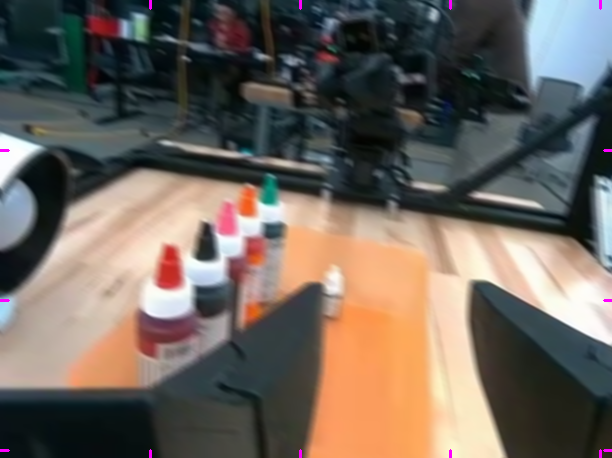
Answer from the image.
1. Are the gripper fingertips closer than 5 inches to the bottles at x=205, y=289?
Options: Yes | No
No
